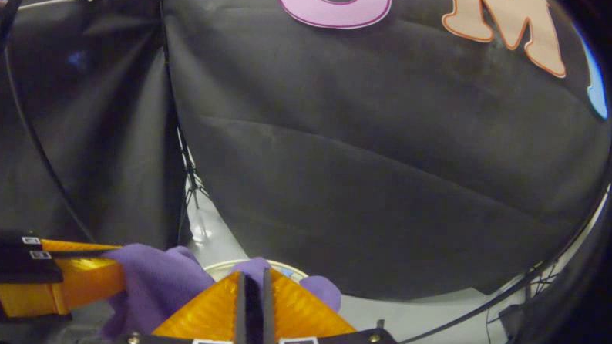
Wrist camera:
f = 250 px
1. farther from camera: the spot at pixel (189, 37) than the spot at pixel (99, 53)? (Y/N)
Y
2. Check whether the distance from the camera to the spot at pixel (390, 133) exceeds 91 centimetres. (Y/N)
N
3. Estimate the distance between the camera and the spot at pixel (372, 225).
Around 69.8 centimetres.
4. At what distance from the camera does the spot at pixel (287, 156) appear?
The spot at pixel (287, 156) sits about 66.5 centimetres away.
